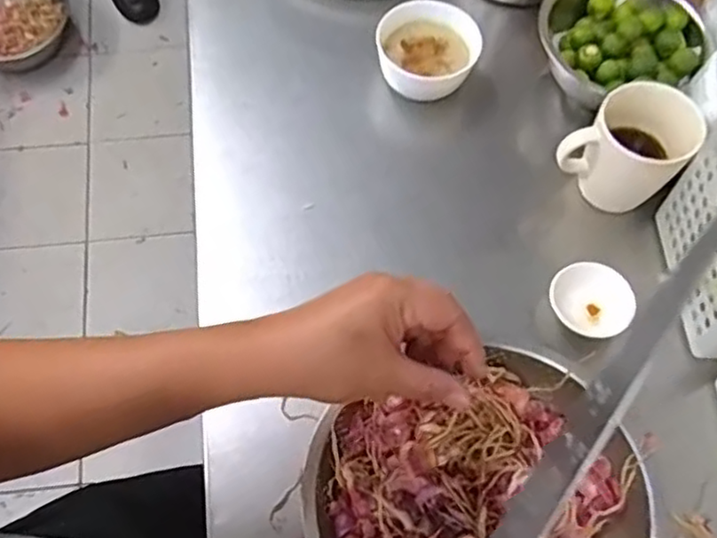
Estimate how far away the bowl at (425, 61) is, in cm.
73.0
